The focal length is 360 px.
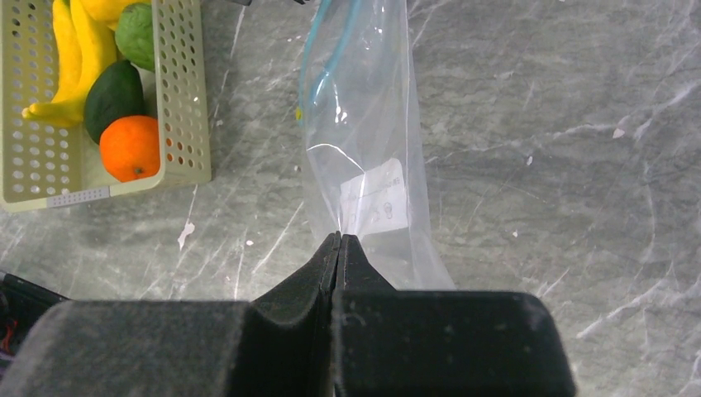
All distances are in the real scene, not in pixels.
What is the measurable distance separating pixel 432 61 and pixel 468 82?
0.041 meters

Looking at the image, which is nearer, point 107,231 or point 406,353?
point 406,353

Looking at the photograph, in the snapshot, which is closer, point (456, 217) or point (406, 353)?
point (406, 353)

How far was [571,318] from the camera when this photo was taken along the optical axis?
0.305 meters

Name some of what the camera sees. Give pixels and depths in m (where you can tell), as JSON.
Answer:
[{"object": "basket", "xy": [186, 99], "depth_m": 0.374}, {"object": "clear zip-top bag", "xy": [364, 107]}]

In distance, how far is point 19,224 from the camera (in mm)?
477

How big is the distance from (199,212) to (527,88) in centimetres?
36.5

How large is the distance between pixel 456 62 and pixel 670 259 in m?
0.249

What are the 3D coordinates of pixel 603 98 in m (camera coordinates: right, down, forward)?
(0.217, -0.087, 0.313)

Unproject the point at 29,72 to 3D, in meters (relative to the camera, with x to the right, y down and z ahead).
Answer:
(-0.380, -0.144, 0.412)

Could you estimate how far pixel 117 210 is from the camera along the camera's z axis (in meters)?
0.437

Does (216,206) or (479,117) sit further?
(216,206)

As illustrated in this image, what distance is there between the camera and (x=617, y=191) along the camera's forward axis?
0.999 ft

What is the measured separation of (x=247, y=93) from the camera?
15.92 inches

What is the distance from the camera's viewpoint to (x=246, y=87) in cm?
40.5

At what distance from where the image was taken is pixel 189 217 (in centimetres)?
41.0

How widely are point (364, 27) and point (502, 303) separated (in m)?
0.386

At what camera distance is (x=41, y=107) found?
372 millimetres
